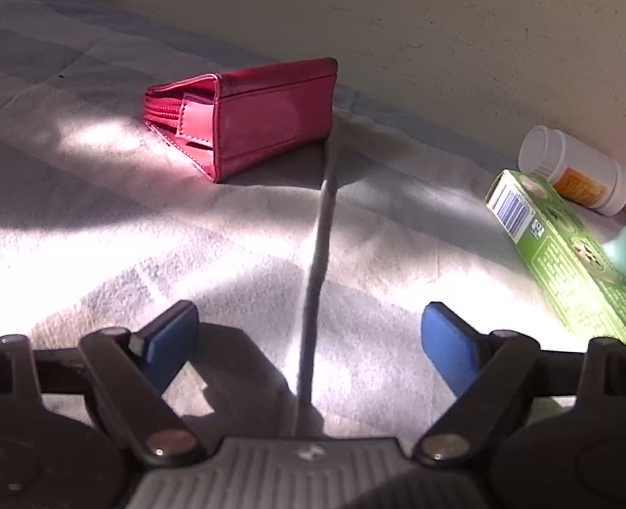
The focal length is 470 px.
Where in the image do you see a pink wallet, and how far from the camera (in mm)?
(245, 119), 220 mm

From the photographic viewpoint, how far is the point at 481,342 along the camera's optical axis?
0.362 feet

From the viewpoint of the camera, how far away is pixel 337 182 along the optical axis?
0.259 m

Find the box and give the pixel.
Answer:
(575, 265)

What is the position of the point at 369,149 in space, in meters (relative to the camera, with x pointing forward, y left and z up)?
(0.301, -0.038, 0.070)

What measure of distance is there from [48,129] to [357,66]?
0.846ft

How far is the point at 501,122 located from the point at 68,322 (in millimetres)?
369

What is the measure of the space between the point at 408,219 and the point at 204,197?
0.112m

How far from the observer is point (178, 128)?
0.752 ft

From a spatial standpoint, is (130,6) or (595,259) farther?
(130,6)

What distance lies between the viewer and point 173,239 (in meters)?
0.189

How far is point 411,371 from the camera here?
178 millimetres

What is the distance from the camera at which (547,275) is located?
0.794 ft

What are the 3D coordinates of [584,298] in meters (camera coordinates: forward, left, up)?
(0.214, -0.143, -0.027)

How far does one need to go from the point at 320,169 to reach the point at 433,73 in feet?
0.570

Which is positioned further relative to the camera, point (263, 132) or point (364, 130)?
point (364, 130)

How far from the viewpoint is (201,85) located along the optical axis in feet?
0.685

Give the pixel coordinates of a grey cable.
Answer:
(320,262)

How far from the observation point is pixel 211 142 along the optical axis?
0.218m

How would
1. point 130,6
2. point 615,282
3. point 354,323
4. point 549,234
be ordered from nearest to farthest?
point 354,323 → point 615,282 → point 549,234 → point 130,6
